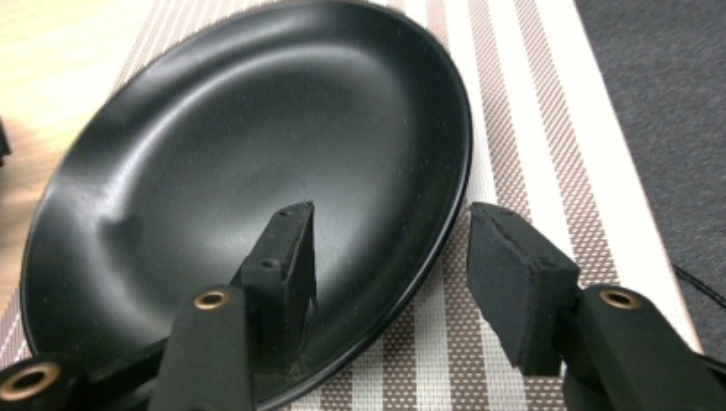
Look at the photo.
i need the depth for the placemat seen at (535, 125)
(A) 165 millimetres (B) 88 millimetres
Answer: A
What's the distance from my viewpoint to pixel (267, 99)?
(A) 312 millimetres (B) 144 millimetres (C) 98 millimetres (D) 212 millimetres
Answer: D
I'd like the distance from the camera to pixel (632, 97).
(A) 524 millimetres (B) 282 millimetres (C) 973 millimetres (D) 152 millimetres
Answer: C
Could you estimate how far pixel (592, 233) is from the camera?
(A) 202 millimetres (B) 94 millimetres (C) 138 millimetres
Answer: C
Work out whether pixel (40, 52) or pixel (272, 59) is the more distant one.
(A) pixel (40, 52) (B) pixel (272, 59)
Answer: A
